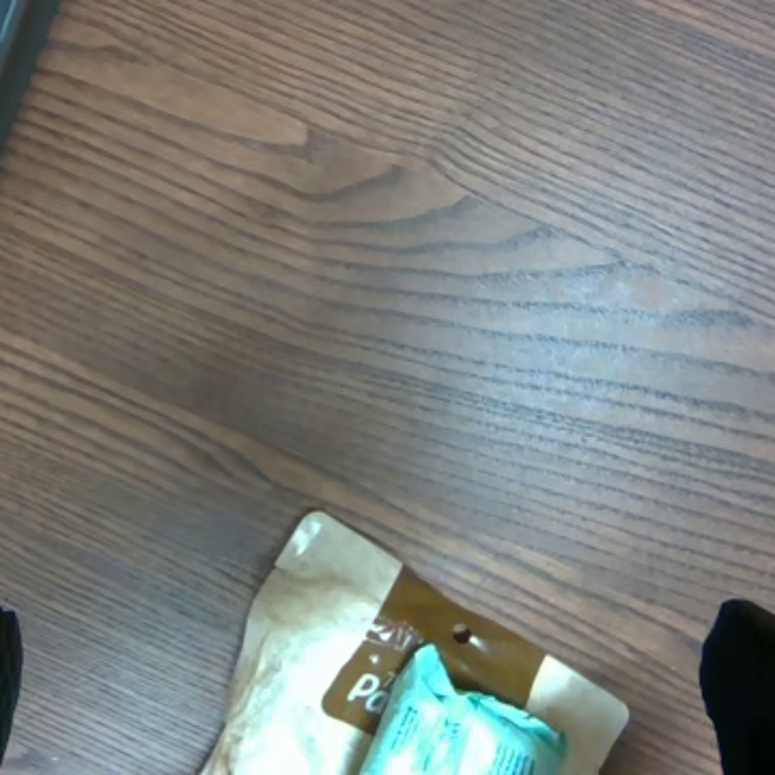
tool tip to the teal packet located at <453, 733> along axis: 0.10 meters
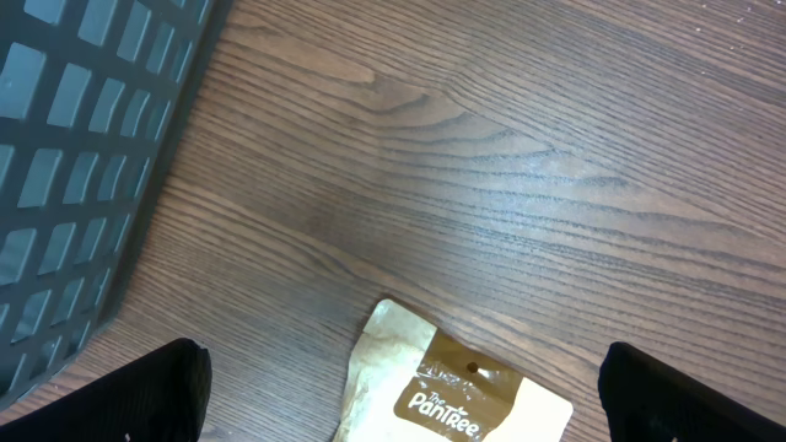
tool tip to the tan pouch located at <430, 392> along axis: 0.12 meters
